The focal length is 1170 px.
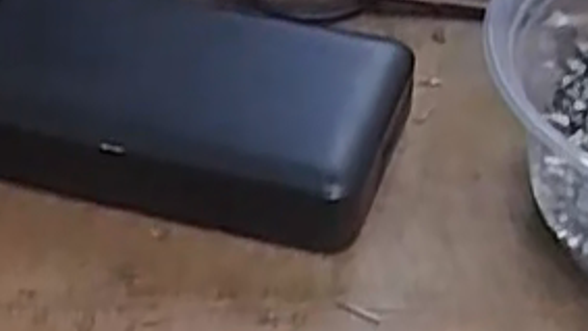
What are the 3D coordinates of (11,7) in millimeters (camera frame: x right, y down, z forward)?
(-87, -48, 362)

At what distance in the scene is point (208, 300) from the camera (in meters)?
0.303

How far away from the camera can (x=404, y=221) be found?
32.4 centimetres

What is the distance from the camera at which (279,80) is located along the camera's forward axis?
32.8cm

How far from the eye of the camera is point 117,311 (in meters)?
0.299

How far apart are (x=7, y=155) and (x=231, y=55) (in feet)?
0.233

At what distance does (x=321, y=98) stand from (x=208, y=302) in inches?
2.58

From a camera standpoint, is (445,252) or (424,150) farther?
(424,150)

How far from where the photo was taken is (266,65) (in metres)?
0.334

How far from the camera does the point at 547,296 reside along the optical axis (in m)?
0.299

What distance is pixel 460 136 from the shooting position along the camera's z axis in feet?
1.178

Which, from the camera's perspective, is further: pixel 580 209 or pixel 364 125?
pixel 364 125

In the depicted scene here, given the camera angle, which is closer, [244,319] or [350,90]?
[244,319]

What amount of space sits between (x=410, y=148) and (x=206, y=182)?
0.067 meters

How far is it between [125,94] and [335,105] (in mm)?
63

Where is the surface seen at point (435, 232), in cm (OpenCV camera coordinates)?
(3.9, 1.8, 32.3)

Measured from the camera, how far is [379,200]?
33.0cm

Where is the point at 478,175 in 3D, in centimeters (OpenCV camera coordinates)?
(5.4, 0.3, 34.4)

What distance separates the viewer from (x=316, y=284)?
0.305 m

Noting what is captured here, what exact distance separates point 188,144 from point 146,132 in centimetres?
1.7
